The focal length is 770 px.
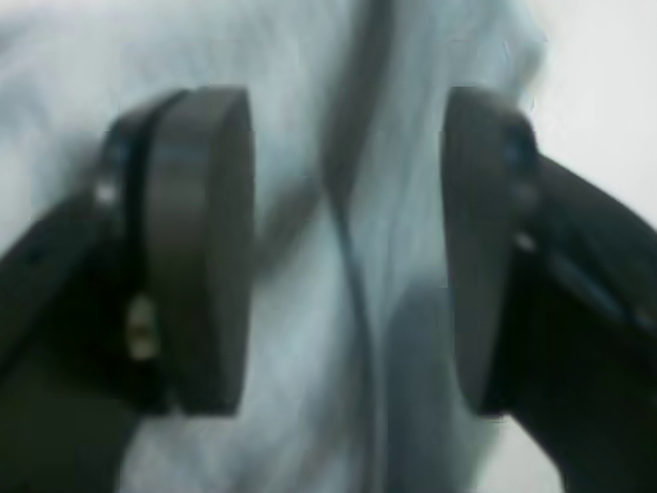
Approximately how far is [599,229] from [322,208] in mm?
124

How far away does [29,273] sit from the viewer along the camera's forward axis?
0.264 ft

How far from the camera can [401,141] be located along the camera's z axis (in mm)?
205

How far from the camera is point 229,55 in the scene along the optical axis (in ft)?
0.658

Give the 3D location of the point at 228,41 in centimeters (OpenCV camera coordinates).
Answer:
(-2.6, -5.4, 20.1)

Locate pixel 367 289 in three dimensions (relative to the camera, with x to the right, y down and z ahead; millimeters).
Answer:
(11, 11, 202)

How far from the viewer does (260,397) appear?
200 mm

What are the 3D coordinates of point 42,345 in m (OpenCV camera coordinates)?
(-0.026, 0.009, 0.073)

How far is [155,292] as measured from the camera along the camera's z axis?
0.292 feet

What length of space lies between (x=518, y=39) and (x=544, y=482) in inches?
4.39

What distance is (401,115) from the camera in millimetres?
205

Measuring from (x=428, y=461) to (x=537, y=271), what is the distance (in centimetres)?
13.2

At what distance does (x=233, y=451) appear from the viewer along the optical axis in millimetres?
200

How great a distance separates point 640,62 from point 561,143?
28mm

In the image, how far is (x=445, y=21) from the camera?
7.94 inches

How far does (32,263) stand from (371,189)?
0.430 feet

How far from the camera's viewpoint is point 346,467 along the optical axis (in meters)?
0.198

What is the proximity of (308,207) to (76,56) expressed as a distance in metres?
0.082
